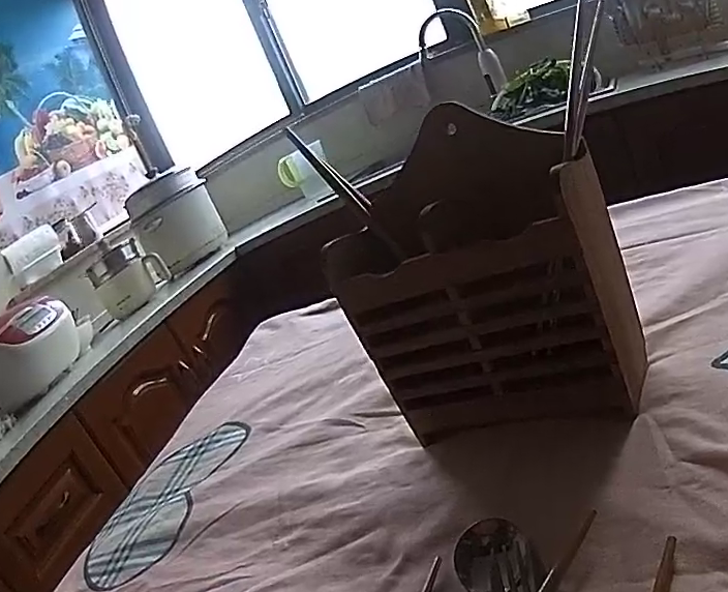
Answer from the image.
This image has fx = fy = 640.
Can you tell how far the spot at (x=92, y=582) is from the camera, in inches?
18.2 inches

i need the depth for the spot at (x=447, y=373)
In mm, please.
361 millimetres

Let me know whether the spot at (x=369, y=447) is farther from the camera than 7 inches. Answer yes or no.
Yes

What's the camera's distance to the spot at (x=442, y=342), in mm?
351 millimetres

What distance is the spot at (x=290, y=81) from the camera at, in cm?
235.4 centimetres

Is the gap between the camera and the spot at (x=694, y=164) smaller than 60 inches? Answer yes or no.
Yes

